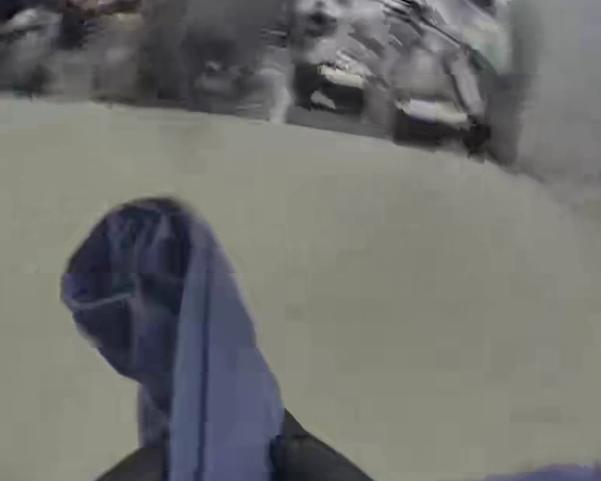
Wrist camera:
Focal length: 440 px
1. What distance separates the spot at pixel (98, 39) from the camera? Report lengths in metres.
About 1.22 metres.
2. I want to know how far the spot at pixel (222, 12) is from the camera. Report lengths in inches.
About 42 inches.
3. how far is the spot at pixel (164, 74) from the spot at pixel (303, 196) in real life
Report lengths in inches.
About 30 inches.
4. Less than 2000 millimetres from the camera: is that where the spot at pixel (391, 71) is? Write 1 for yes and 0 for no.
0
